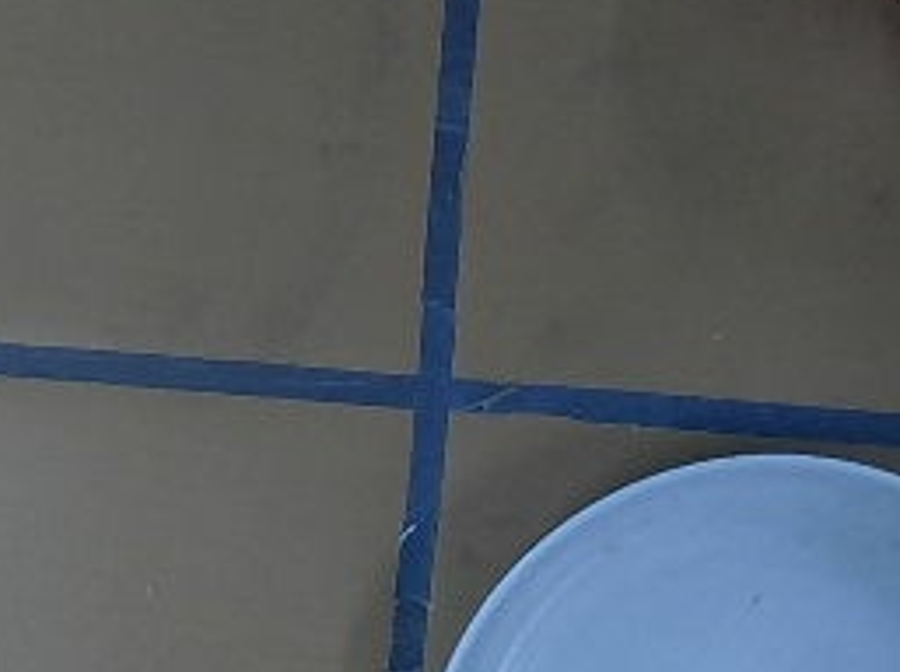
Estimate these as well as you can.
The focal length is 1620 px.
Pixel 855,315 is 0 centimeters above the work surface.
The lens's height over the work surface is 48 centimeters.
